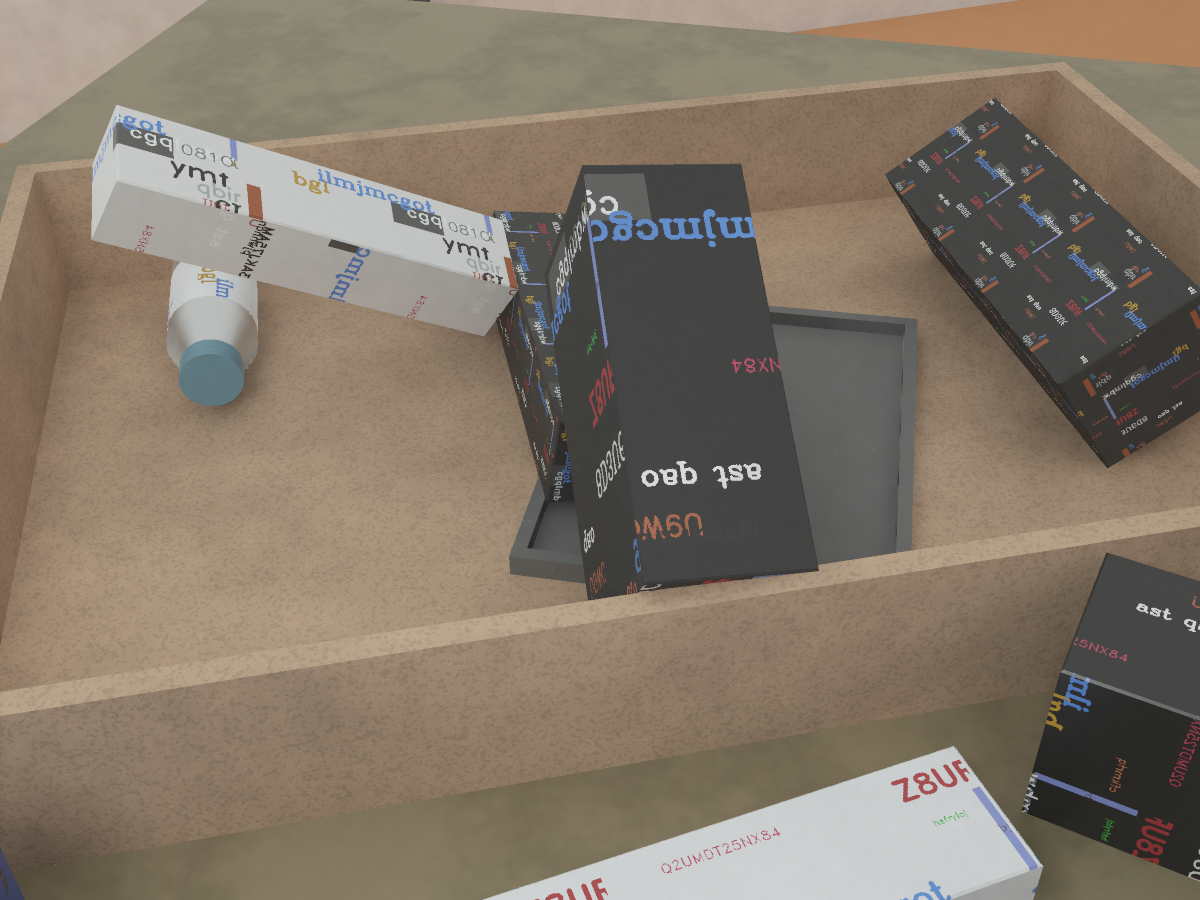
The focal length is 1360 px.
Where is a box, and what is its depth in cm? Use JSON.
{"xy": [672, 384], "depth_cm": 47.8}
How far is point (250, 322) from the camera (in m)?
0.674
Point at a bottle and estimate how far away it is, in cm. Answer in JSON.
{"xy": [211, 331], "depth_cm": 65.5}
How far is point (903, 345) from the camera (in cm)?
69.4
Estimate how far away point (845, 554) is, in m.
0.575
